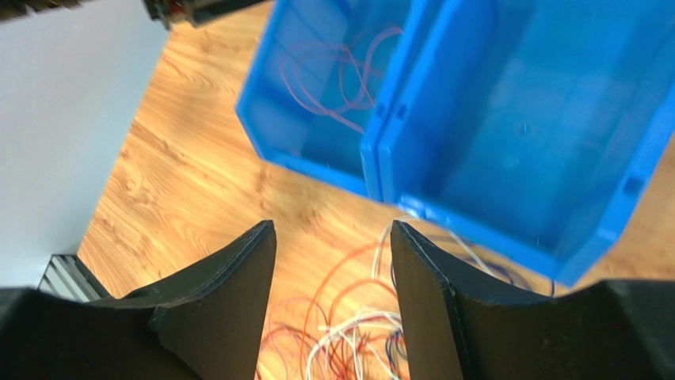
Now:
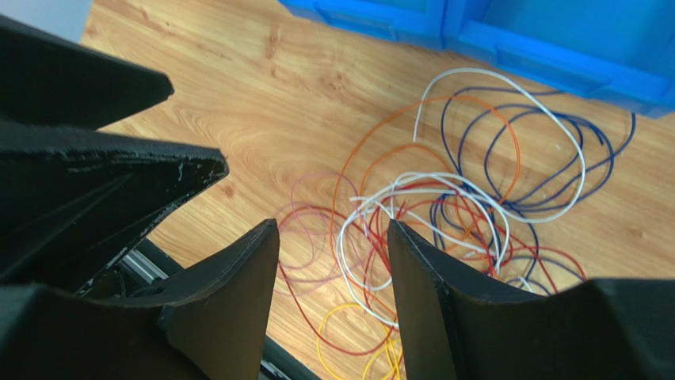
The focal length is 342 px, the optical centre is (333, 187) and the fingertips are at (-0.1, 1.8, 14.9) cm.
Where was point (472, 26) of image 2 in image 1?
[405, 196]
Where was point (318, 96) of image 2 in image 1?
[296, 228]
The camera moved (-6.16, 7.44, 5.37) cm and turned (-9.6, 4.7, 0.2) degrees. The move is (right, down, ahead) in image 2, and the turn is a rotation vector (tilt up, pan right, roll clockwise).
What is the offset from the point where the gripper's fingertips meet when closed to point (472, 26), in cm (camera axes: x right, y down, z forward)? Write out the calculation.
In image 1: (405, 196)
Lens distortion: small
With the camera's turn undone = (405, 196) rotated by (9.6, -4.7, -0.2) degrees = (377, 138)
Shift in y = 138 − 26 = 112 px
Pixels from centre = 138 − 187 = -49 px
Depth = (focal length × move down − pixels from centre × move ahead) / shift = (342 × 7.44 − (-49) × 5.37) / 112 = (2544.48 − (-263.13)) / 112 = 2807.61 / 112 = 25.1 cm
Right of the camera ≈ 10.3 cm
Down from the camera ≈ -11.9 cm
From the fingertips = (right, down, depth) − fingertips = (10.3, -11.9, 25.1) − (-0.1, 1.8, 14.9) = (10.4, -13.7, 10.2) cm
If I closed now, would that point be between the fingertips? no
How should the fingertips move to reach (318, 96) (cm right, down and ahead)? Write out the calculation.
In image 1: (296, 228)
Lens distortion: small
With the camera's turn undone = (296, 228) rotated by (9.6, -4.7, -0.2) degrees = (268, 171)
Shift in y = 171 − 96 = 75 px
Pixels from centre = 171 − 187 = -16 px
Depth = (focal length × move down − pixels from centre × move ahead) / shift = (342 × 7.44 − (-16) × 5.37) / 75 = (2544.48 − (-85.92)) / 75 = 2630.4 / 75 = 35.1 cm
Right of the camera = (x − centre x) × depth / focal length = (318 − 333) × 35.1 / 342 = -1.5 cm
Down from the camera = (y − centre y) × depth / focal length = (96 − 187) × 35.1 / 342 = -9.3 cm
From the fingertips = (right, down, depth) − fingertips = (-1.5, -9.3, 35.1) − (-0.1, 1.8, 14.9) = (-1.4, -11.1, 20.2) cm
If I closed now, would that point be between the fingertips? no
